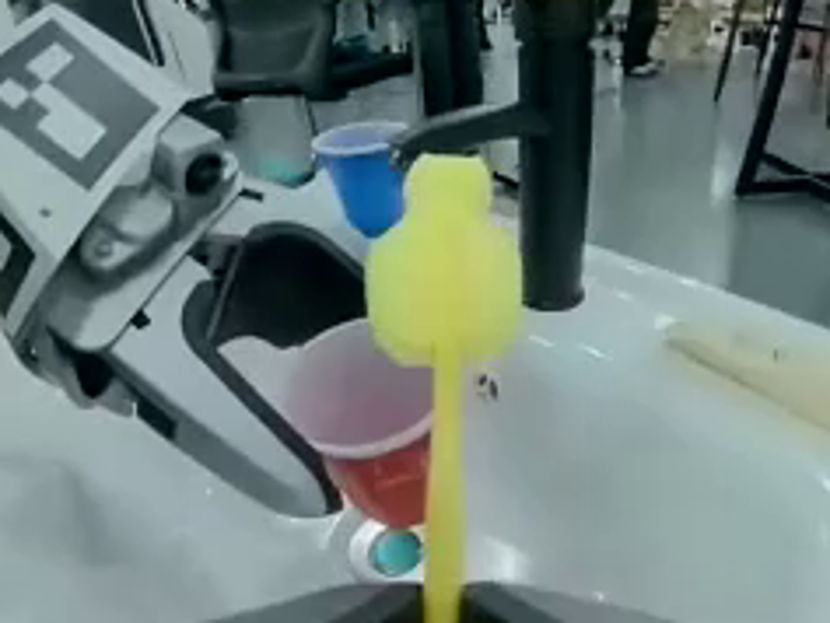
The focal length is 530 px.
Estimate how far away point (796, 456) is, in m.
0.214
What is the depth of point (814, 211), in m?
1.498
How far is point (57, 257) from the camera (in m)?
0.122
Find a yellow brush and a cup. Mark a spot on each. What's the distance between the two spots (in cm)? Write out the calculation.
Yellow brush: at (439, 274), depth ≈ 13.3 cm
Cup: at (355, 404), depth ≈ 21.4 cm
Gap in the image plane ≈ 5.7 cm
Depth gap = 21.4 - 13.3 = 8.1 cm
Total distance = √(gap in the image plane² + depth gap²) = √(5.7² + 8.1²) = 9.9 cm
